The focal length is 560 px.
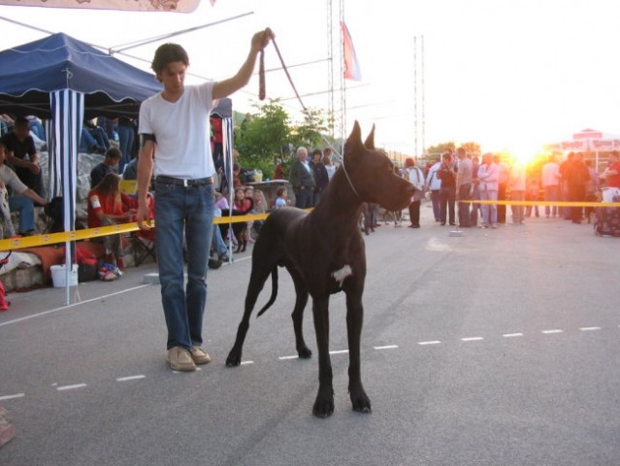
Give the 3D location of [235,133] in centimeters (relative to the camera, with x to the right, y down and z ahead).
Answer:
(-272, -363, 2047)

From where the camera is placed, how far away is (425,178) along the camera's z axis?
18688 millimetres

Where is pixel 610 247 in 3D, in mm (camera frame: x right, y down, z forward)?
(5806, 272, 10836)

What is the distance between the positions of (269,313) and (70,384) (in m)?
2.28

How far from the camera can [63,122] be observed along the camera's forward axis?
6.75m

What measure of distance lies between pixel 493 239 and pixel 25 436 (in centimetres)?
1107

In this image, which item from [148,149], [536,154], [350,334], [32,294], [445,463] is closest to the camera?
[445,463]

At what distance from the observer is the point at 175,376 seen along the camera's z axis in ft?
12.7

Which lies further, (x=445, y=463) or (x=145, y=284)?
(x=145, y=284)

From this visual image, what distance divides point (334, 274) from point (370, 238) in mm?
10090

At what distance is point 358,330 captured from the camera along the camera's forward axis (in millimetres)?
3355

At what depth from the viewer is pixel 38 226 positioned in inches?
364

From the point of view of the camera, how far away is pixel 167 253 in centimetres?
400

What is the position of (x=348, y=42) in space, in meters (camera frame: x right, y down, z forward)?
(1.34, -6.60, 19.44)

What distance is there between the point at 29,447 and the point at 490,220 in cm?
1436

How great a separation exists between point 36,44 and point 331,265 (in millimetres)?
6681

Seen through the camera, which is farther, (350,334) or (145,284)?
(145,284)

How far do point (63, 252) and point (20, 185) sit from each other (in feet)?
3.89

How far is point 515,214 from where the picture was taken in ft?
54.4

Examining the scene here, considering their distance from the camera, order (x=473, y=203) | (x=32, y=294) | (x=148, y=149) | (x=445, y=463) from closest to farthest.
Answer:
1. (x=445, y=463)
2. (x=148, y=149)
3. (x=32, y=294)
4. (x=473, y=203)

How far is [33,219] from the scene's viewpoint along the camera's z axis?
8.45 meters

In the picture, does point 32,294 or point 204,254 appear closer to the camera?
point 204,254

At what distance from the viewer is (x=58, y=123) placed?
6.77 meters
